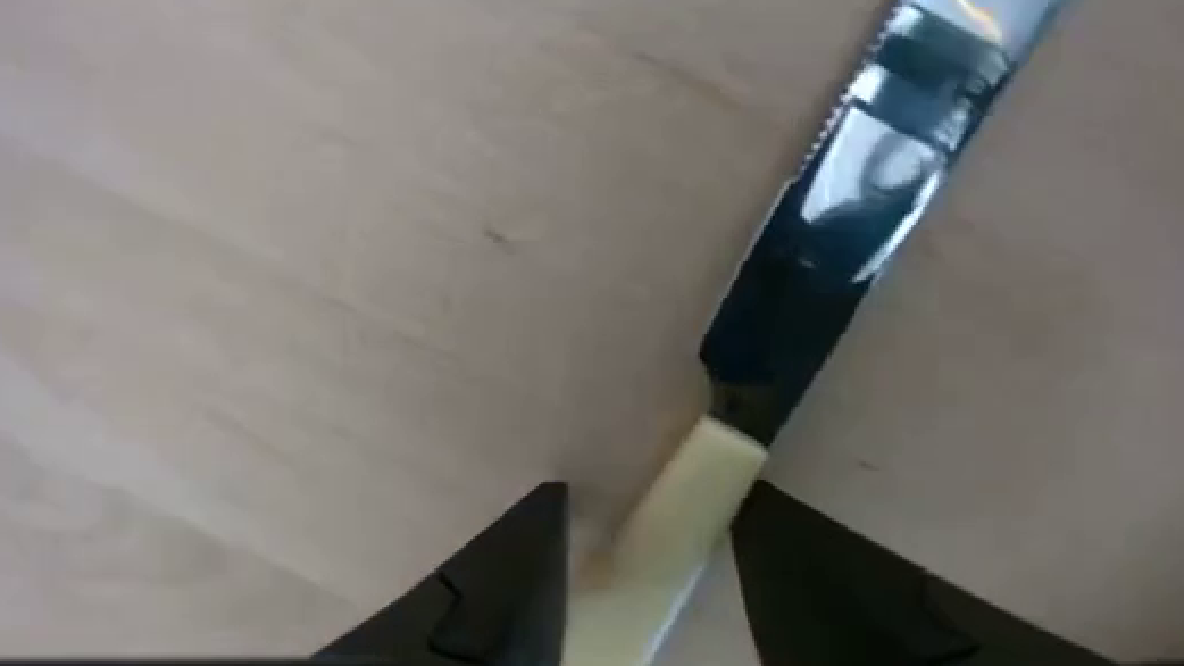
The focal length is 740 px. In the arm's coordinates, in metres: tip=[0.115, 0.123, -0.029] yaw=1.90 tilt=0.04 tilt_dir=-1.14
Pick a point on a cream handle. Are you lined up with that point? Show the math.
Cream handle: at (637, 580)
Where the gripper would land: (650, 511)
Gap right in the picture ≈ -0.002 m
Gap up in the picture ≈ -0.003 m
Picture right, in the arm's axes = (cos(yaw), sin(yaw)) = (cos(1.90), sin(1.90)) = (-0.323, 0.946)
Picture up, in the arm's axes = (-sin(yaw), cos(yaw)) = (-0.946, -0.323)
Move = gap right × picture right + gap up × picture up = -0.002 × (-0.323, 0.946) + (-0.003) × (-0.946, -0.323) = (0.003, -0.001) m
New position = tip + move = (0.115, 0.123) + (0.003, -0.001) = (0.118, 0.122) m
Length of the move = √(0.003² + (-0.001)²) = 0.003 m
Lined up (within 0.02 m)? 0.003 < 0.02, so yes
